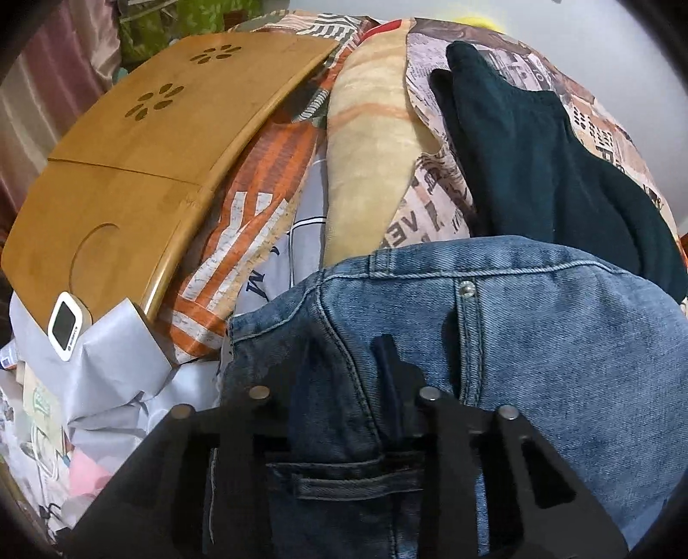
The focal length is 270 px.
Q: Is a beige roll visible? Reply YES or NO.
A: YES.
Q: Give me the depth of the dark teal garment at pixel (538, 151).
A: About 0.169m.
